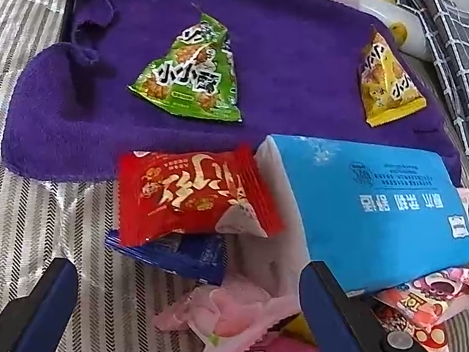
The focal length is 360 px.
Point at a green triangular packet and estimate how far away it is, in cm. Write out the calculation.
Location: (190, 75)
Edge pixels: (169, 50), (239, 122)
Apparent size = sqrt((239 - 169)^2 + (122 - 50)^2) = 100 px
Physical size ≈ 6.2 cm
Depth = focal length * physical size / apparent size = 360 * 6.2 / 100 = 22.3 cm
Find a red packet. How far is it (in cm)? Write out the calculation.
Location: (193, 193)
Edge pixels: (117, 201), (269, 188)
Apparent size = sqrt((269 - 117)^2 + (201 - 188)^2) = 153 px
Physical size ≈ 7.1 cm
Depth = focal length * physical size / apparent size = 360 * 7.1 / 153 = 16.7 cm
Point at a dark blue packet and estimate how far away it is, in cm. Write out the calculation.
Location: (175, 249)
Edge pixels: (123, 255), (227, 260)
Apparent size = sqrt((227 - 123)^2 + (260 - 255)^2) = 104 px
Physical size ≈ 4.7 cm
Depth = focal length * physical size / apparent size = 360 * 4.7 / 104 = 16.3 cm
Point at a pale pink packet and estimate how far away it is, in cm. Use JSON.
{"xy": [229, 315], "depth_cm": 13.1}
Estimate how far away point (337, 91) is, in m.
0.305
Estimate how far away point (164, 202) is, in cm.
15.4
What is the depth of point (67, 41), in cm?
20.7
